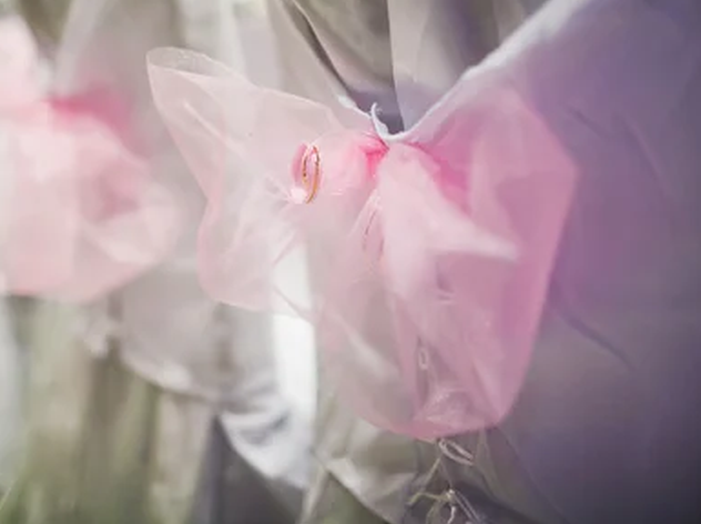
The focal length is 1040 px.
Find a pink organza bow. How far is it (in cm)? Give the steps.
Pixel: (379, 235)
Edge pixels: (150, 71), (532, 337)
Apparent size = √((532 - 150)² + (337 - 71)²) = 465 px
True size ≈ 27.0 cm
Distance from the camera = focal length · true size / apparent size = 1040 · 27.0 / 465 = 60.4 cm
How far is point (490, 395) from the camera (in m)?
0.570
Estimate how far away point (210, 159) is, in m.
0.655
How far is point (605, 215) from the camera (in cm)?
54.8
